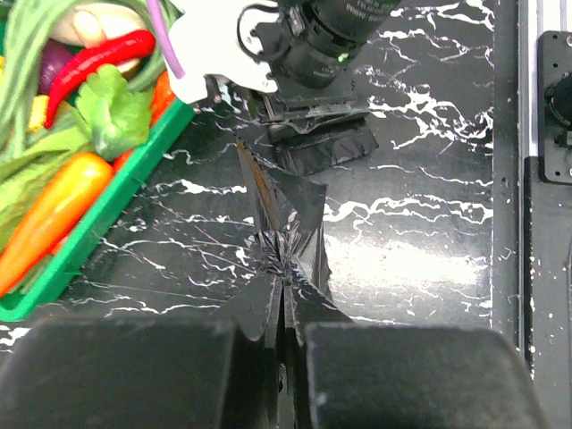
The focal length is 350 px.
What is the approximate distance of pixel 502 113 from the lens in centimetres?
44.4

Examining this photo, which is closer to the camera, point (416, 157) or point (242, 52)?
point (242, 52)

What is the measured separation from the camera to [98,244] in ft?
1.342

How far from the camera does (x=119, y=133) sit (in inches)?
14.47

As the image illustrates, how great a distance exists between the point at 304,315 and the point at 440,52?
0.478 metres

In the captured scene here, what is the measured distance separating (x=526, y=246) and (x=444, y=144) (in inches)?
6.04

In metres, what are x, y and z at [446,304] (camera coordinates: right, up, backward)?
(0.179, -0.098, -0.391)

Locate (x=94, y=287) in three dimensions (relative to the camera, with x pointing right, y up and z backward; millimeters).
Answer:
(-223, -80, -400)

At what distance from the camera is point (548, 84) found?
0.425 m

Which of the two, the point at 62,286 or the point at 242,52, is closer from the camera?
the point at 242,52

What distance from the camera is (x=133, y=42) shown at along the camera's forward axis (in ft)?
1.287

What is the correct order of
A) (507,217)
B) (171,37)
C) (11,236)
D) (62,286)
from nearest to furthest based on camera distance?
(171,37) → (11,236) → (62,286) → (507,217)

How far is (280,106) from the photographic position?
27.6 cm

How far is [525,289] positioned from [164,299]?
0.417m

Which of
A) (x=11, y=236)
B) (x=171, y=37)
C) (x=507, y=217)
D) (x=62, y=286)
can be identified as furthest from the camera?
(x=507, y=217)

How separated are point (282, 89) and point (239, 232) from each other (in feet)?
0.617

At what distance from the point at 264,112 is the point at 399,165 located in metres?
0.206

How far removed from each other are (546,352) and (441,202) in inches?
7.77

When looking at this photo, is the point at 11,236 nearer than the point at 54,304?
Yes

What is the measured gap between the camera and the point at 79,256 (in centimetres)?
38.4

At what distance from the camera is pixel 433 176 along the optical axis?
417 mm

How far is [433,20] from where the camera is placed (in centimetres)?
45.5

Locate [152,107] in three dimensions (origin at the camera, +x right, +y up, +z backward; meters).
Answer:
(-0.146, 0.120, -0.376)
